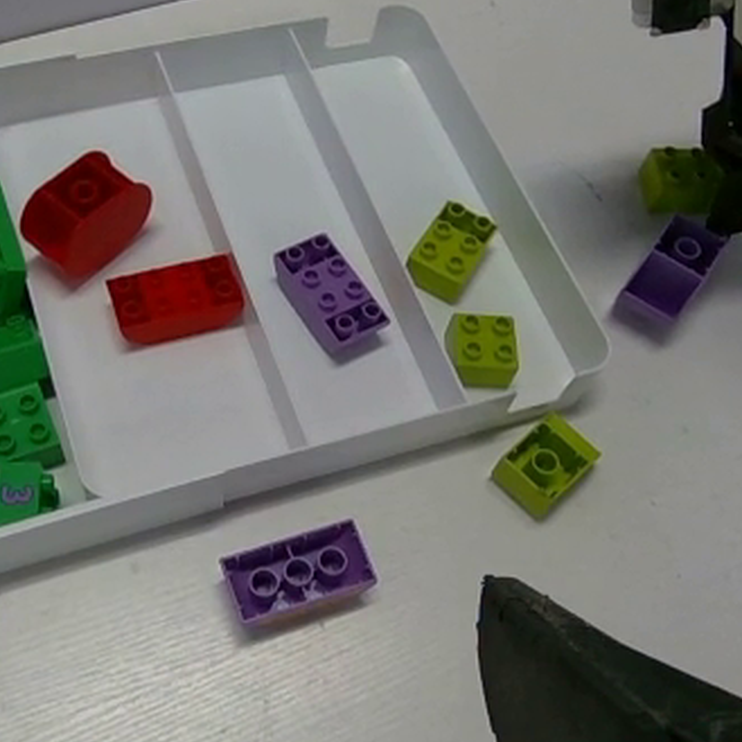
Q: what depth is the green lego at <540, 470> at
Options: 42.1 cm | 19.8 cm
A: 42.1 cm
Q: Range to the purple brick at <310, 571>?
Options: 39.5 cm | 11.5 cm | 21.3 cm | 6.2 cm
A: 39.5 cm
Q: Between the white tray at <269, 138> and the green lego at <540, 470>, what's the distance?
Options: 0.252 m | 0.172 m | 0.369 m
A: 0.252 m
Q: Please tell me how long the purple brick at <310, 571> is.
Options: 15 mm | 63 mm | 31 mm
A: 63 mm
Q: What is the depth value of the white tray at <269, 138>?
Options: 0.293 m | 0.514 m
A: 0.514 m
